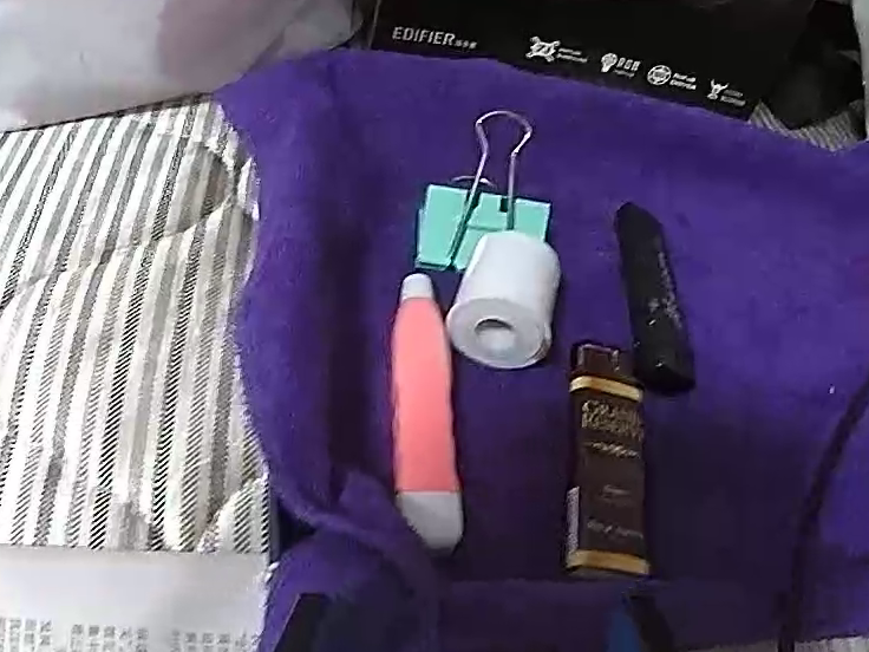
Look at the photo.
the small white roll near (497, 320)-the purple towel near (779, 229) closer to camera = small white roll
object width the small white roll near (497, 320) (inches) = 1.1
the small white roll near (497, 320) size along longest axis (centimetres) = 4.1
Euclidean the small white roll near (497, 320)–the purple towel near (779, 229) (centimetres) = 16.9
